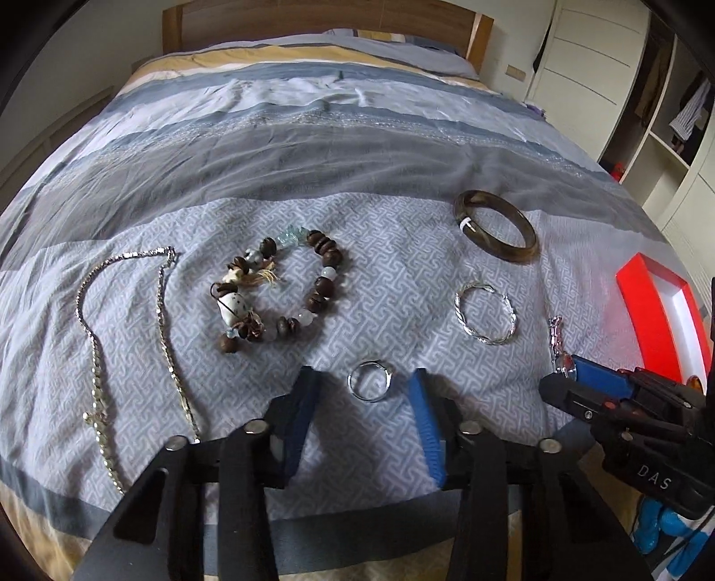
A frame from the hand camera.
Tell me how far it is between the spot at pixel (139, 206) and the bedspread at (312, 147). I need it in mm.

160

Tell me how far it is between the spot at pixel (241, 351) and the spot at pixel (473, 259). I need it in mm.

143

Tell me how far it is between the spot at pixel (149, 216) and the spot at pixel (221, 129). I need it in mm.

168

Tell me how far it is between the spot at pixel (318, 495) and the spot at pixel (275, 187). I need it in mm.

183

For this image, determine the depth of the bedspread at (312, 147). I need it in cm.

22

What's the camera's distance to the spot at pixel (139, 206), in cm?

15

